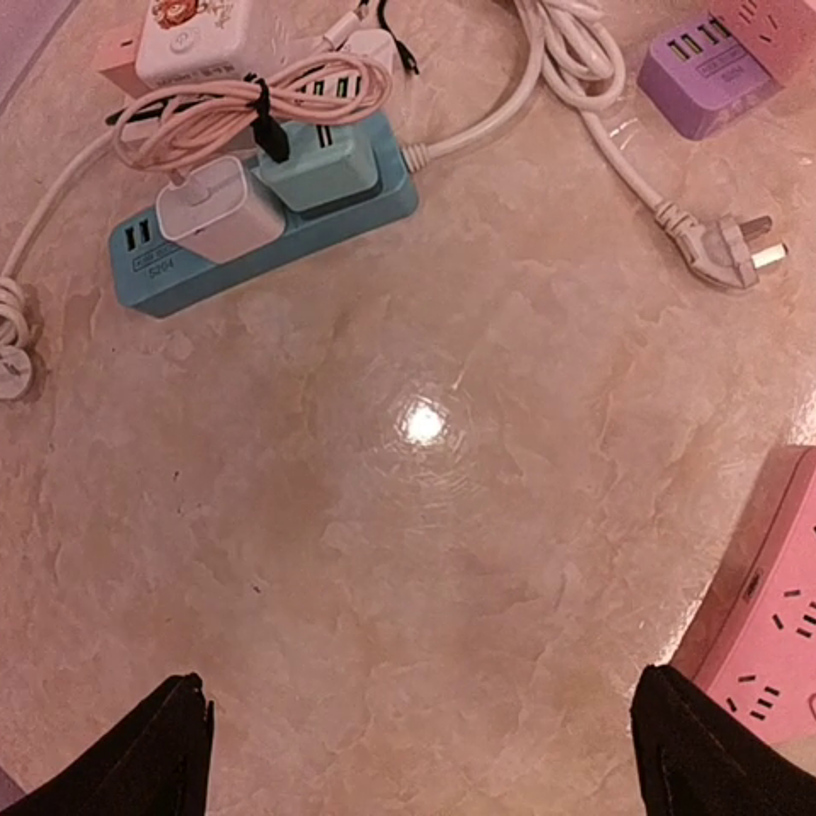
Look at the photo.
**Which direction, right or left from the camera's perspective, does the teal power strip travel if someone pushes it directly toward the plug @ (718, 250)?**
right

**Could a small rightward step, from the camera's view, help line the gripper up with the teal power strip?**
no

